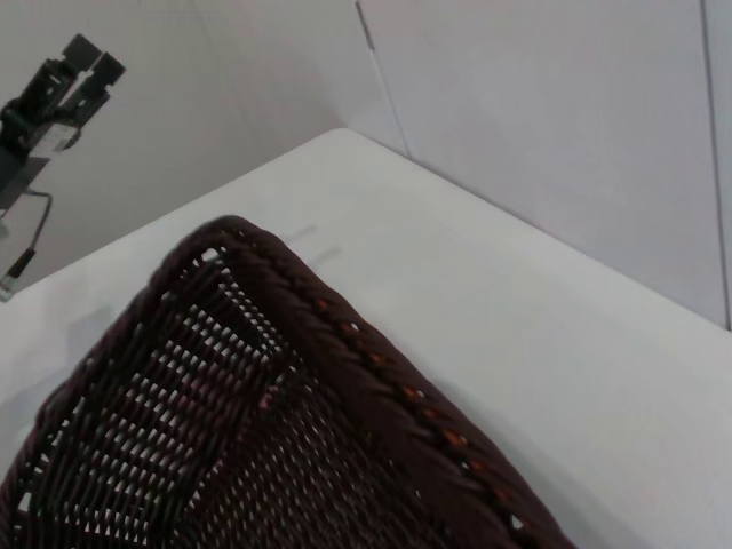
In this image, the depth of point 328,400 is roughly 46.4 centimeters.
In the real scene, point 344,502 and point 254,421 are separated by 9.8 centimeters, point to point.
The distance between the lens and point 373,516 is 40.5 centimeters.
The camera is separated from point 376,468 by 42.0 centimeters.
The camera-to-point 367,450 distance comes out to 43.0 centimeters.
